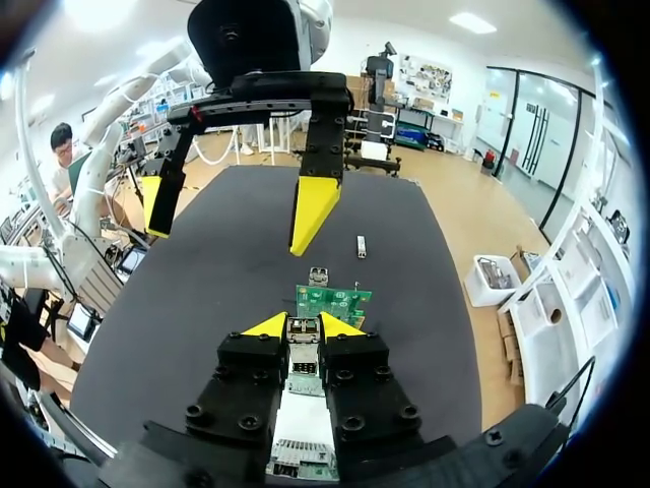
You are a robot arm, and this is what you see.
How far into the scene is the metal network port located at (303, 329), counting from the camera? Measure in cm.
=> 10.2 cm from the camera.
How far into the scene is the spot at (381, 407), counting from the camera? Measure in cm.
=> 4.8 cm from the camera.
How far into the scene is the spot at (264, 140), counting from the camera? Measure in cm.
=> 294.9 cm from the camera.
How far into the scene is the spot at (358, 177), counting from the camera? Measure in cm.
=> 65.6 cm from the camera.
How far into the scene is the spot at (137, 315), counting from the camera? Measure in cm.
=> 27.7 cm from the camera.
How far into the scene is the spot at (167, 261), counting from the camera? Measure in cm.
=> 37.8 cm from the camera.
